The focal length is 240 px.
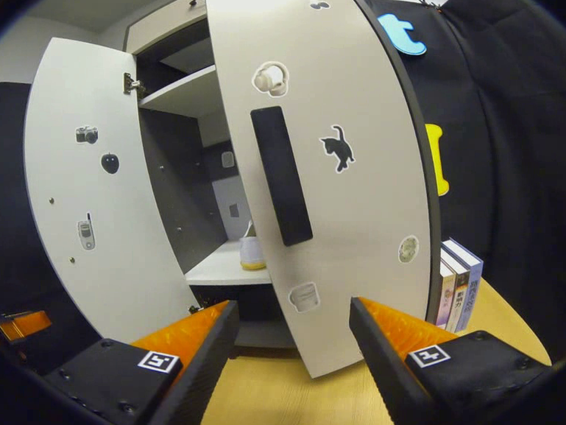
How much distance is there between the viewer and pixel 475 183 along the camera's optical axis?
67.8 cm

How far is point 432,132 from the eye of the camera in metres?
0.662

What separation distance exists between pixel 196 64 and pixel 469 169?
1.023 m

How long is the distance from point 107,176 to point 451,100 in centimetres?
106.8

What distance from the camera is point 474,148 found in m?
0.648

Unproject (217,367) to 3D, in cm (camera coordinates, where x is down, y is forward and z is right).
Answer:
(8.7, 8.8, -3.2)

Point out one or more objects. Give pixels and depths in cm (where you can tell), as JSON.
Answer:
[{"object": "headphone sticker", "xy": [271, 79]}, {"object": "cat sticker", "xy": [337, 147], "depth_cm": 28.8}, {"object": "dark vertical handle", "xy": [280, 175]}]

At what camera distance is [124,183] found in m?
0.346

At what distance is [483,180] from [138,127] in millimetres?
1136

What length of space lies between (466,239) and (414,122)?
2.524 feet

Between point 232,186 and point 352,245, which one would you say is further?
point 232,186

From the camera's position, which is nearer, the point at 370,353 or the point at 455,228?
the point at 370,353

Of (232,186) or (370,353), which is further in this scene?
(232,186)

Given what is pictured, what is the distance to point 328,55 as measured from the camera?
0.841ft

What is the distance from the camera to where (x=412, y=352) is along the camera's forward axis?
0.067m

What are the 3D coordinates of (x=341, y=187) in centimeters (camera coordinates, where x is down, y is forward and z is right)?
(-3.7, 30.1, 7.8)

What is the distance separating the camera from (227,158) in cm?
65.7

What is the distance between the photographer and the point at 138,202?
0.375 meters
